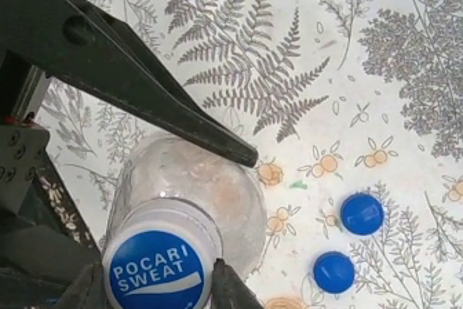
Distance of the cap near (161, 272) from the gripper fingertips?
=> Something like 1.1 cm.
